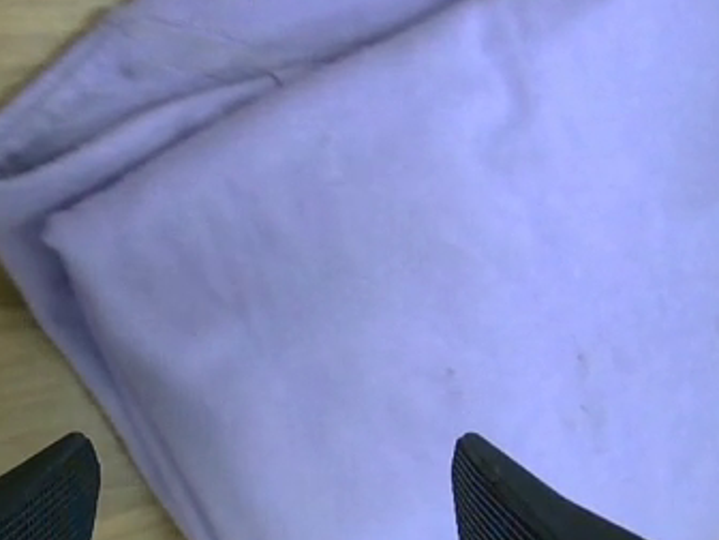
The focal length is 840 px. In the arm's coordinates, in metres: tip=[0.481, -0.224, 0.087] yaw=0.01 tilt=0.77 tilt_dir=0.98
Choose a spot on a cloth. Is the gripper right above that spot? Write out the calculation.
Cloth: pixel (529, 185)
Spot straight below the gripper: (189, 391)
Gap right in the image: about 0.089 m
Gap up in the image: about 0.041 m
Image right, in the arm's axes = (cos(yaw), sin(yaw)) = (cos(0.01), sin(0.01)) = (1.000, 0.010)
Image up, in the arm's axes = (-sin(yaw), cos(yaw)) = (-0.010, 1.000)
Move = gap right * image right + gap up * image up = 0.089 * (1.000, 0.010) + 0.041 * (-0.010, 1.000) = (0.089, 0.042) m
Target = tip + move = (0.481, -0.224) + (0.089, 0.042) = (0.570, -0.182) m
Distance to move = sqrt(0.089^2 + 0.042^2) = 0.098 m
Lined up (within 0.02 m)? 0.098 >= 0.02, so no
